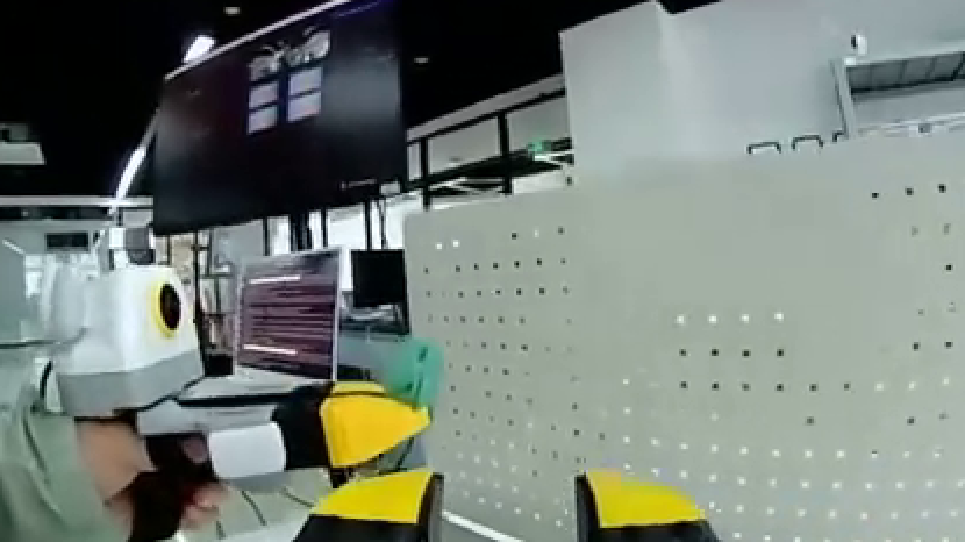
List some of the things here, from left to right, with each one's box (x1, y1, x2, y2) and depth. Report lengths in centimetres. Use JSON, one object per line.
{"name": "laptop", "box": [186, 249, 342, 400], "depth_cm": 83.8}
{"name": "black computer monitor", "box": [351, 249, 407, 309], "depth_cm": 289.8}

